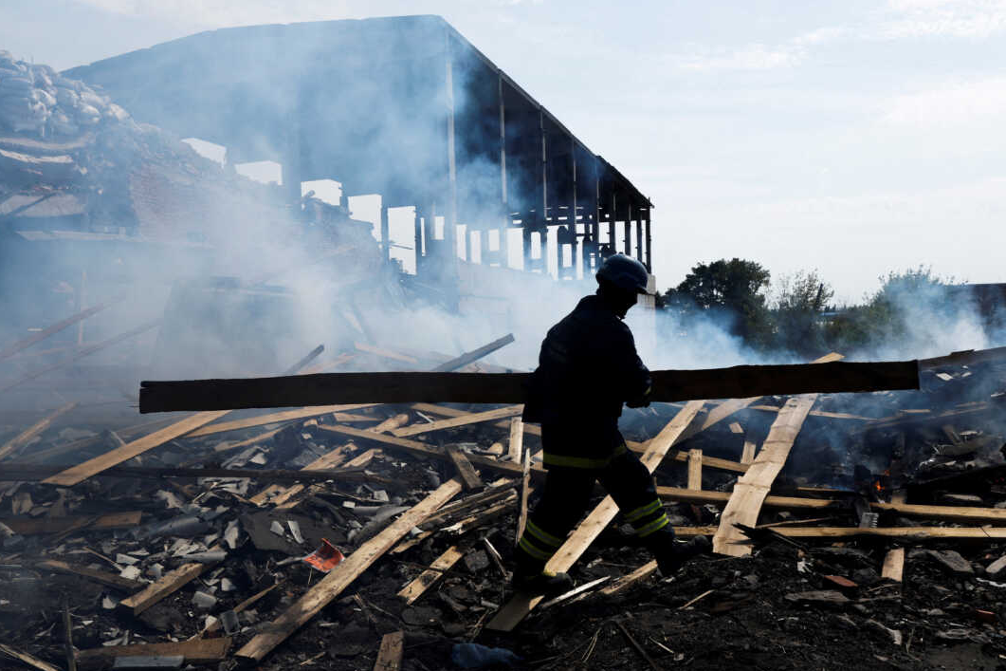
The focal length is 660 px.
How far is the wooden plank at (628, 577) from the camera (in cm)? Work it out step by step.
Edge pixels: (604, 594), (656, 565)
Actual span ≈ 35.1 cm
Span in pixels = √((656 − 604)² + (594 − 565)²) = 60 px
Depth = focal length × actual span ÷ span in pixels = 660 × 35.1 ÷ 60 = 386.1 cm
